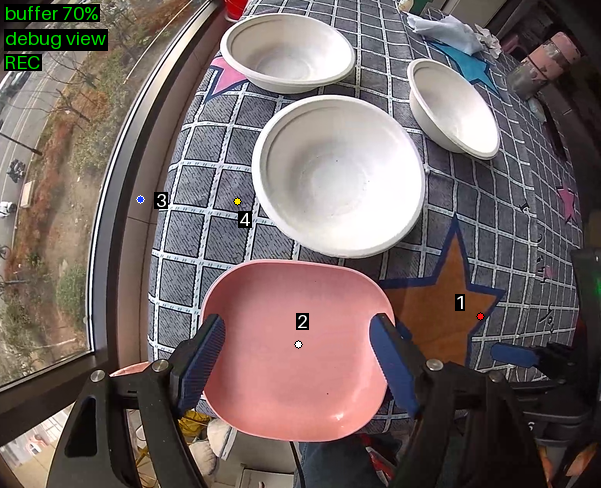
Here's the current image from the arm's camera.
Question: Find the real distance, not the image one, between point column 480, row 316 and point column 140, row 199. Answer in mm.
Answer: Estimated: 938 mm.

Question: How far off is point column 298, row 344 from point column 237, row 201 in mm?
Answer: Best guess: 164 mm.

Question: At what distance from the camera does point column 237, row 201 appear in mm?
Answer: It's 254 mm away.

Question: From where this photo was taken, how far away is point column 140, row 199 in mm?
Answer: Around 671 mm.

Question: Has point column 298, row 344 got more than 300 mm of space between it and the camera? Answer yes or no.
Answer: No.

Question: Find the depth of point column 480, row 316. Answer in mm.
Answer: Roughly 258 mm.

